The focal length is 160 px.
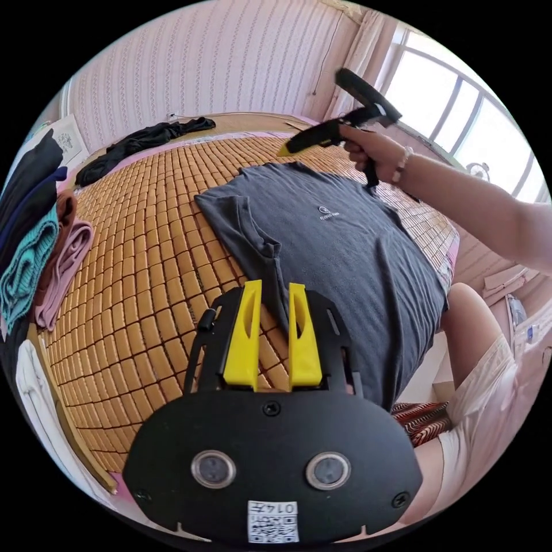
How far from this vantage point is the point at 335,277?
0.245 m

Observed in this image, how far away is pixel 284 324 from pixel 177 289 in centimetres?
14.7

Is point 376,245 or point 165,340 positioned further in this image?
point 376,245

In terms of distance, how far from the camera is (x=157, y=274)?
0.639 ft

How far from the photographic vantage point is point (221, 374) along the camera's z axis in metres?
0.061

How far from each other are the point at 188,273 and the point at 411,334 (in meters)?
0.385

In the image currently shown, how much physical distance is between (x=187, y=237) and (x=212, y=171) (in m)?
0.242

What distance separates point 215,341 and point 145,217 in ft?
1.049

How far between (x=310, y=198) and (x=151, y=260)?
342mm

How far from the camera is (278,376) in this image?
0.547ft

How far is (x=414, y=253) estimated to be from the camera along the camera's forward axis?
13.21 inches

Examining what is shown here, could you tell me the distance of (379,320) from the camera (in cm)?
22.4

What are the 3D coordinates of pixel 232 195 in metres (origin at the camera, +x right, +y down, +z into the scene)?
(-0.093, -0.175, 0.295)

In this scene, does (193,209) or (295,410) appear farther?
(193,209)

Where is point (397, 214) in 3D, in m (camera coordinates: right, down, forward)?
(0.357, -0.201, 0.383)

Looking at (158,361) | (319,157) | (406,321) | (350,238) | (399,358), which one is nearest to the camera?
(158,361)

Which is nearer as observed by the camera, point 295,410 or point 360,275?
point 295,410

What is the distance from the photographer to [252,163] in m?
0.397

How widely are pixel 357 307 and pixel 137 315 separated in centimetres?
31.2

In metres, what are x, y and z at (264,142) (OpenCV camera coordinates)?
(-0.057, -0.568, 0.513)

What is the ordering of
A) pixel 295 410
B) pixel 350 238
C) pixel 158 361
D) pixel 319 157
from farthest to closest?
pixel 319 157 > pixel 350 238 > pixel 158 361 > pixel 295 410

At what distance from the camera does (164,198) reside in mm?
266

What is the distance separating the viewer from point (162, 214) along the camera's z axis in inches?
9.63
